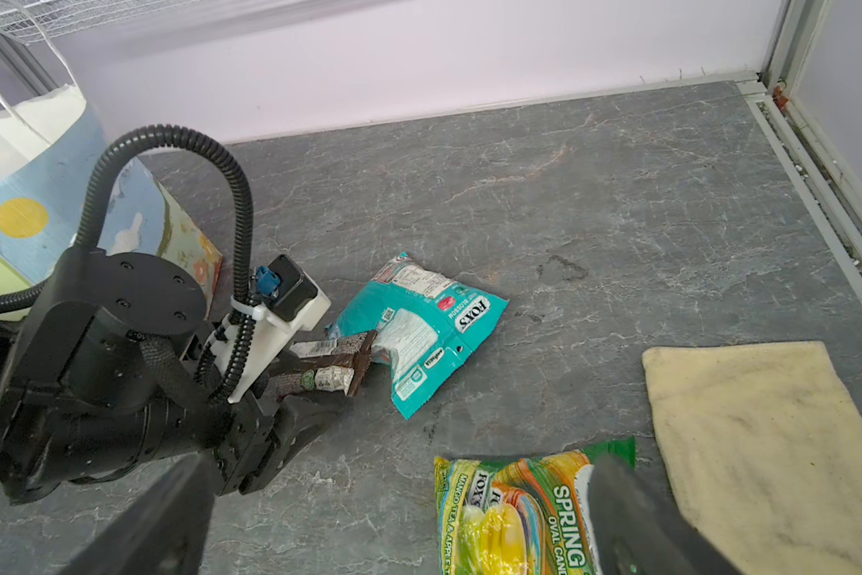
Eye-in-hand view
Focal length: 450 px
**Question:** Which side of the cream glove near <773, 463>, left or right, should a spoon go if it must sit between the cream glove near <773, 463> and the yellow-green packet near <519, 537> in the picture?
**Answer:** left

**Question:** Which word wrongly describes where the cream glove near <773, 463> is relative to the yellow-green packet near <519, 537>, right or left?
**Answer:** left

